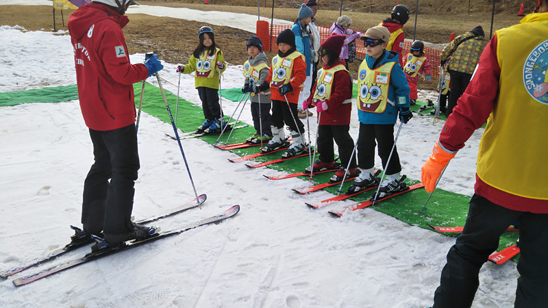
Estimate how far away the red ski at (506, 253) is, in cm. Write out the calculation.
Opposite edges: (490, 261), (519, 247)
Physical size: about 26.2 cm
Size in the image = sqrt((519 - 490)^2 + (261 - 247)^2) = 32 px
Focal length: about 390 px
Depth = focal length * physical size / size in the image = 390 * 26.2 / 32 = 319.3 cm
